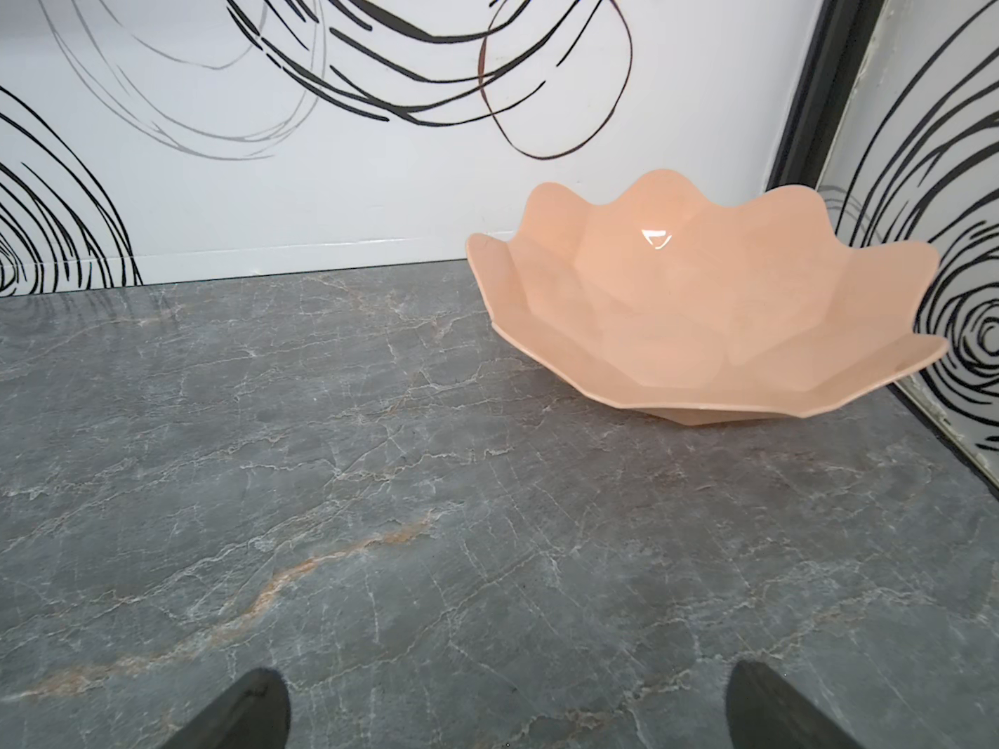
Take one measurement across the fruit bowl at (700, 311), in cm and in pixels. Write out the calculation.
Actual size ≈ 22.9 cm
Opposite edges: (488, 310), (931, 280)
Apparent size = sqrt((931 - 488)^2 + (310 - 280)^2) = 444 px
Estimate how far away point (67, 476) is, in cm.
26.4
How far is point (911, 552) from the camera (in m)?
0.207
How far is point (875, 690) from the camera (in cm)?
17.1
